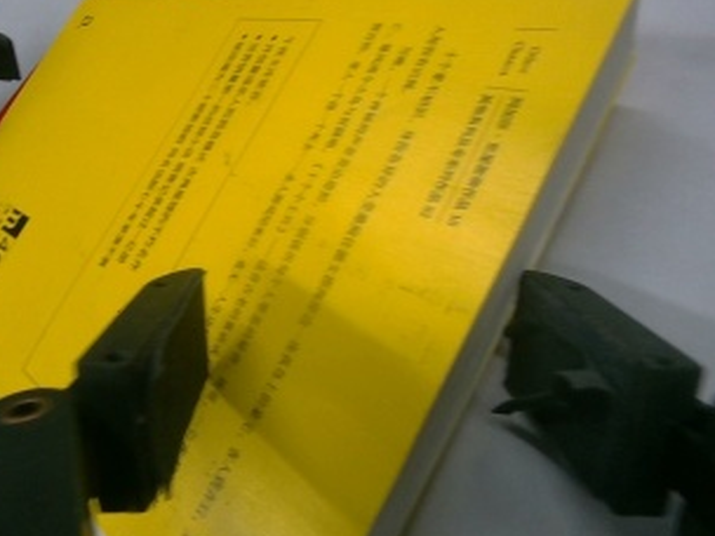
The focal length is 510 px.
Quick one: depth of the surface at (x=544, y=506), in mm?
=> 98
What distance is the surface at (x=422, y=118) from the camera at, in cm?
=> 10.2
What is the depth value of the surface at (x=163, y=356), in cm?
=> 7.0
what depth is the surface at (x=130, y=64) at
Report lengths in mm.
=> 179
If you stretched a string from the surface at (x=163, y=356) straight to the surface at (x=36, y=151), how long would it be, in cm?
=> 16.0
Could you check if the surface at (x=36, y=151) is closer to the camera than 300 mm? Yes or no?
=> Yes
